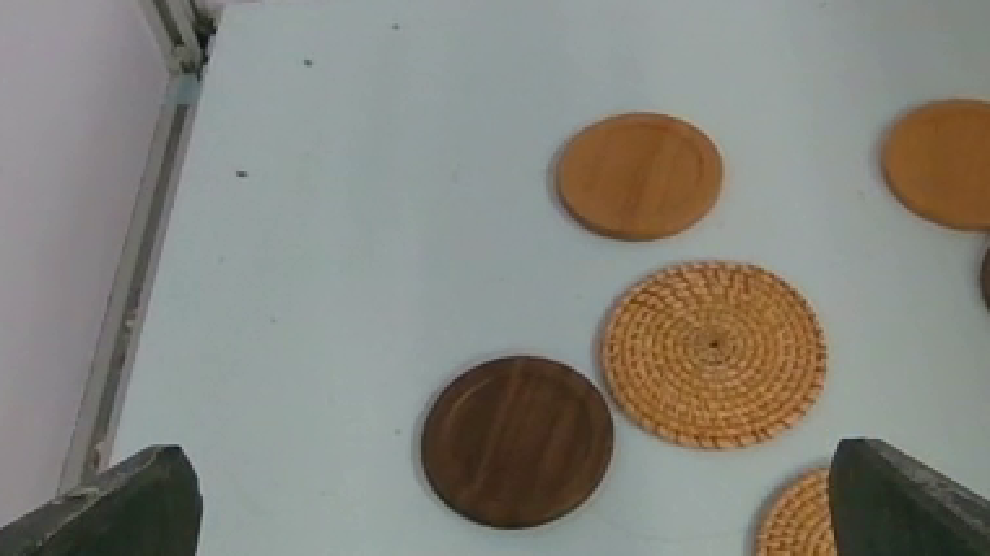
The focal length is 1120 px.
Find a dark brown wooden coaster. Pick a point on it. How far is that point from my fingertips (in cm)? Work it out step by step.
Where the fingertips would meet: pixel (507, 467), depth ≈ 14.9 cm
Dark brown wooden coaster: pixel (515, 437), depth ≈ 51.8 cm
Ahead = object depth - fingertip depth = 51.8 - 14.9 = 36.9 cm
Right of the fingertips ≈ 0.0 cm
Down from the fingertips ≈ 3.3 cm
Total distance = √(ahead² + right² + down²) = √(36.9² + 0.0² + 3.3²) = 37.0 cm
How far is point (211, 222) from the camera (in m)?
0.629
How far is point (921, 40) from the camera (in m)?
0.648
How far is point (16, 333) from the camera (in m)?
0.552
